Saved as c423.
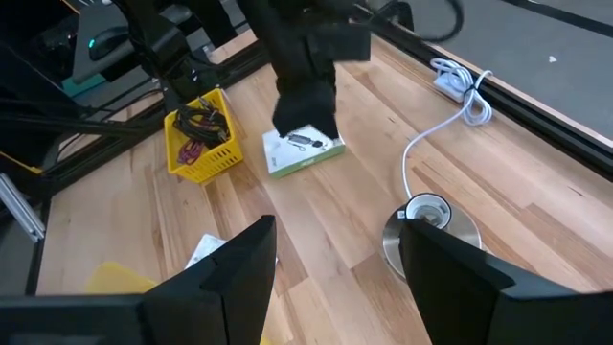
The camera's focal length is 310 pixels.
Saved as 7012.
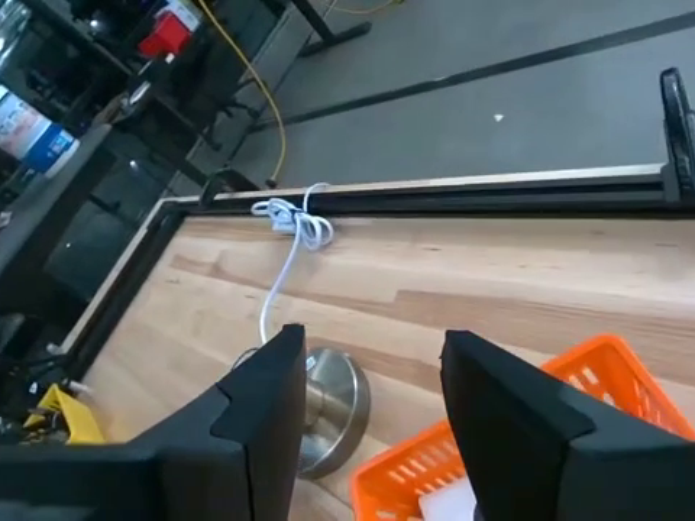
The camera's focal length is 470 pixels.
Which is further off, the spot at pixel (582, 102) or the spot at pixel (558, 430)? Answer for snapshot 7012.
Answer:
spot at pixel (582, 102)
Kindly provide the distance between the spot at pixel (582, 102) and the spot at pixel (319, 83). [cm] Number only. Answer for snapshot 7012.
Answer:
191.3
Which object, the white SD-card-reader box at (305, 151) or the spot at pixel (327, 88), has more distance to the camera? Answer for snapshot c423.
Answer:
white SD-card-reader box at (305, 151)
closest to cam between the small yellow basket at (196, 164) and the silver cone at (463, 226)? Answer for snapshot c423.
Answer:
silver cone
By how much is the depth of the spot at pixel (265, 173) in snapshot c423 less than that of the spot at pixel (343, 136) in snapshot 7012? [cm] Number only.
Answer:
197.8
